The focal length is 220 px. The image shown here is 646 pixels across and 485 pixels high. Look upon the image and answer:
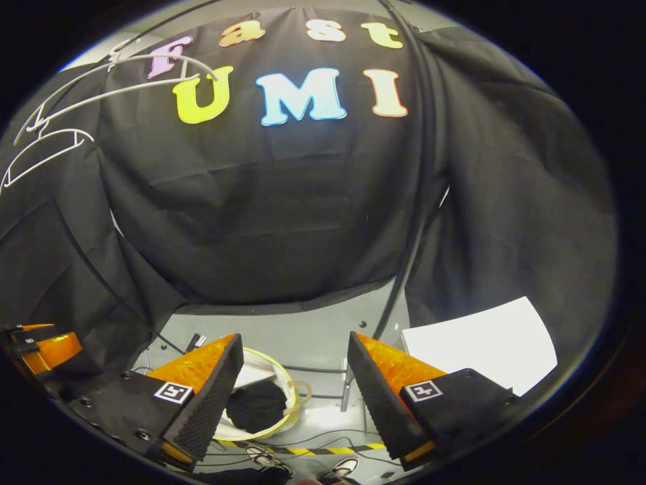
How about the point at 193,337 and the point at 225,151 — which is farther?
the point at 193,337

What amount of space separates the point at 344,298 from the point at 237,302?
0.654m

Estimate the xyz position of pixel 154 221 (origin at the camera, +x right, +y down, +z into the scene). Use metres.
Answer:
(-0.826, -0.124, 0.821)

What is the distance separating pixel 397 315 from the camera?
3.797 ft

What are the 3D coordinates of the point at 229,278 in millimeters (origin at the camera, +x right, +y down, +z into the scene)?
(-504, 223, 1077)

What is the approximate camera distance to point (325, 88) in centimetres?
66.0

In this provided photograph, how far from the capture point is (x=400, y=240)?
3.681 ft

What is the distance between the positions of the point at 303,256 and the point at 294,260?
2.11 inches

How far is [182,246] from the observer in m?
0.930

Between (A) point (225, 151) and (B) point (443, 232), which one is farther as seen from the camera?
(B) point (443, 232)

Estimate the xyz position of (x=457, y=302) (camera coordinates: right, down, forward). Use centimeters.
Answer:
(66.7, 31.7, 86.5)

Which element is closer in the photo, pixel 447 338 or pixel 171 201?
pixel 447 338

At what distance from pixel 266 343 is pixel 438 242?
112.3 cm

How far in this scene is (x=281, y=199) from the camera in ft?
2.890

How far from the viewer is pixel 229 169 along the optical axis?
2.593ft

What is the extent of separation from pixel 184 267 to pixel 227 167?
66.4 cm

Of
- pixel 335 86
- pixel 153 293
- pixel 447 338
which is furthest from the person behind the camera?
pixel 153 293

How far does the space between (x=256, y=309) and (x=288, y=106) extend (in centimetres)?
128.8

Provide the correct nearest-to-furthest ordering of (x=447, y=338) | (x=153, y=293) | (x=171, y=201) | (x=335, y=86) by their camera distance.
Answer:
(x=447, y=338), (x=335, y=86), (x=171, y=201), (x=153, y=293)

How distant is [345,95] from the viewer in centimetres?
68.1

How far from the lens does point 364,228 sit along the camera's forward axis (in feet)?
3.426

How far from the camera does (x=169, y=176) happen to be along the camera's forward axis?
2.441ft

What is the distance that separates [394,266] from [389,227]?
0.316m
